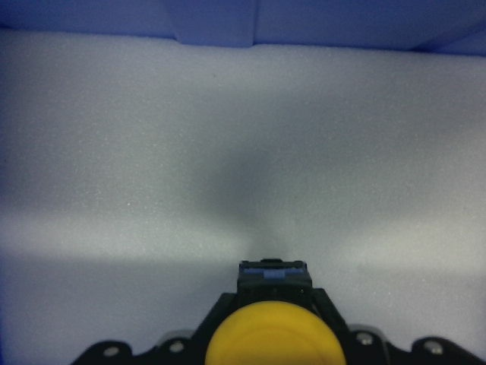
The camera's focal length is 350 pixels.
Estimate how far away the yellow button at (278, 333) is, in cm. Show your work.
Physical size ≈ 3.7 cm
Edge pixels: (214, 333), (333, 333)
Size in the image = 333 − 214 = 119 px
Distance = focal length × physical size / size in the image = 350 × 3.7 / 119 = 10.9 cm
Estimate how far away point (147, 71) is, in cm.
16.4
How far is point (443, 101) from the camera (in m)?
0.168
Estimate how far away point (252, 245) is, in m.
0.177
